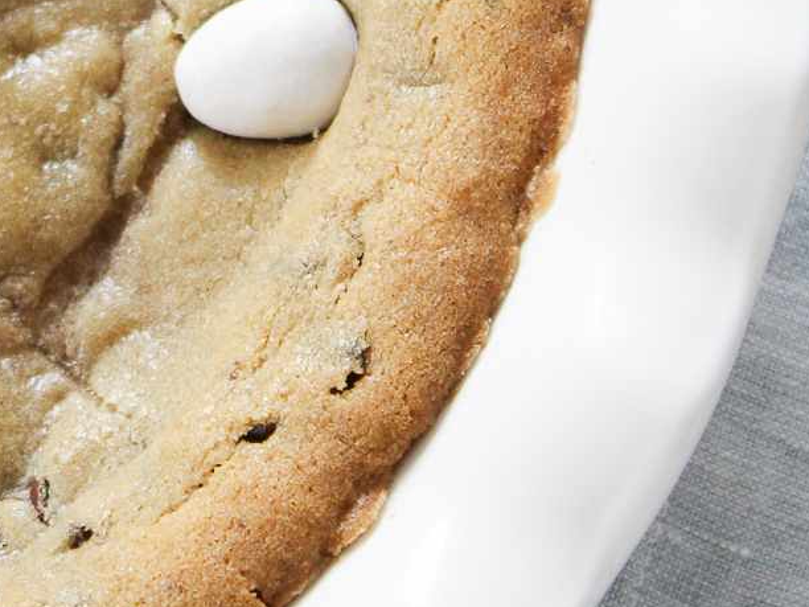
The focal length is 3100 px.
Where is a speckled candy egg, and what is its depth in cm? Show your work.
Pixel: (269, 62)
Endpoints: (181, 97), (356, 28)
Apparent size = √((356 - 181)² + (97 - 28)²) = 188 px
True size ≈ 2.1 cm
Distance = focal length · true size / apparent size = 3100 · 2.1 / 188 = 34.6 cm
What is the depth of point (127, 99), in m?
0.357
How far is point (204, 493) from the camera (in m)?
0.334
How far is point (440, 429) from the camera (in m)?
0.332
